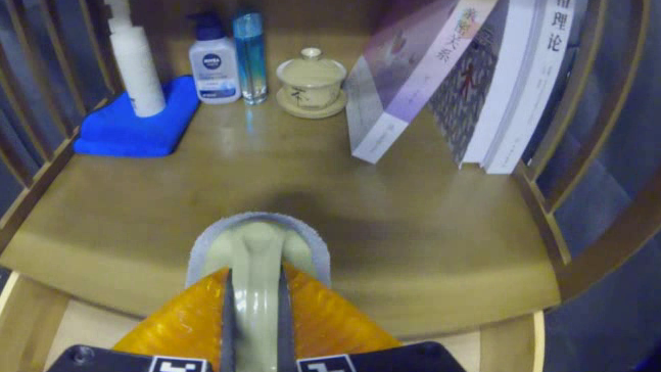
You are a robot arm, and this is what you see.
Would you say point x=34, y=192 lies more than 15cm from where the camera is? Yes
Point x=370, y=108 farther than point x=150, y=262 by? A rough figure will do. That's about 9cm.
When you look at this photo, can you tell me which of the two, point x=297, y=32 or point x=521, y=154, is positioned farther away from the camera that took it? It would be point x=297, y=32.
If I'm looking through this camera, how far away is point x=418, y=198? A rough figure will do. About 31cm from the camera.
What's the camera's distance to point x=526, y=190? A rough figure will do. 31cm, roughly.
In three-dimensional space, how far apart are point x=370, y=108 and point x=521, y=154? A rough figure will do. Best guess: 18cm.
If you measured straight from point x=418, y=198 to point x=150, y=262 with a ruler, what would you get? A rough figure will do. Straight line: 24cm.
